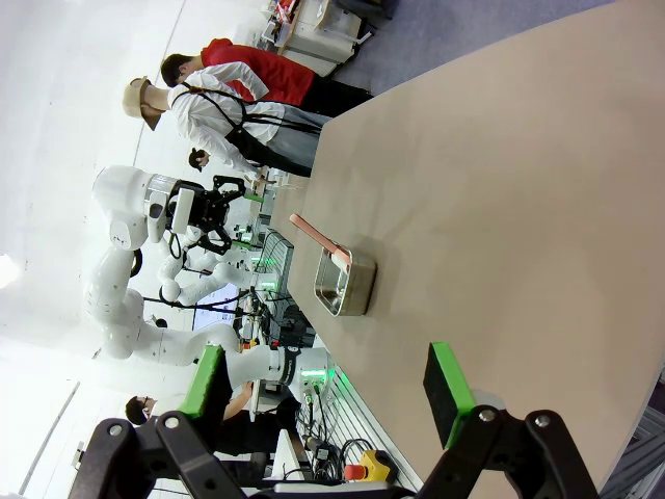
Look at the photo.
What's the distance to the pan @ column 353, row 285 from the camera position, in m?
0.658
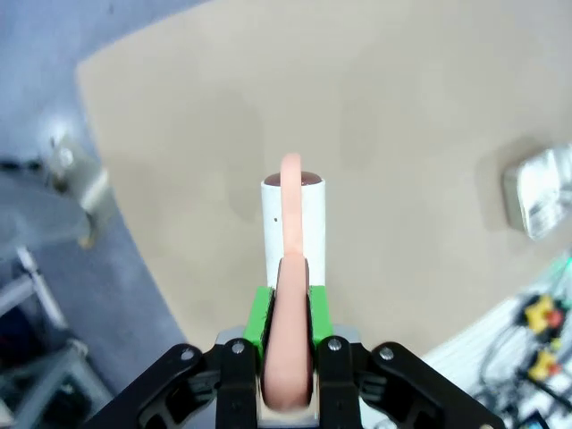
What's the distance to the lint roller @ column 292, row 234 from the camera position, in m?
0.180
